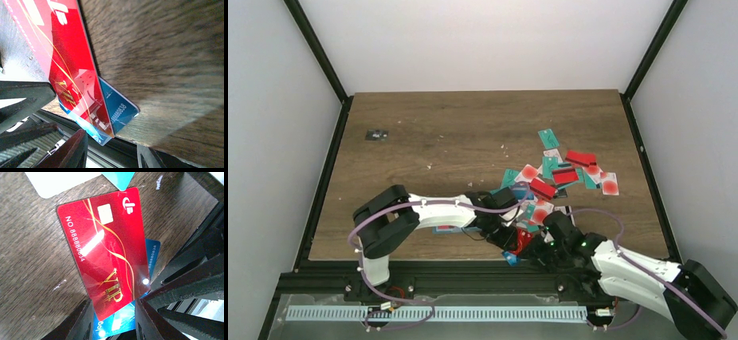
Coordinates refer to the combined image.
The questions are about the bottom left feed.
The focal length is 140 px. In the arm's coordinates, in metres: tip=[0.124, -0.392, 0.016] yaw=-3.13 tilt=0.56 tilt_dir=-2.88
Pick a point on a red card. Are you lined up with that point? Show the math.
Red card: pixel (105, 259)
Going straight down, the gripper lands at: (107, 300)
Error right in the image ≈ -0.002 m
Error up in the image ≈ 0.033 m
Image right, in the arm's axes = (cos(yaw), sin(yaw)) = (cos(-3.13), sin(-3.13)) = (-1.000, -0.012)
Image up, in the arm's axes = (-sin(yaw), cos(yaw)) = (0.012, -1.000)
Move = error right × image right + error up × image up = -0.002 × (-1.000, -0.012) + 0.033 × (0.012, -1.000) = (0.002, -0.033) m
New position = tip + move = (0.124, -0.392) + (0.002, -0.033) = (0.126, -0.425) m
Distance to move = √(0.002² + (-0.033)²) = 0.033 m
Lined up (within 0.02 m)? 0.033 ≥ 0.02, so no
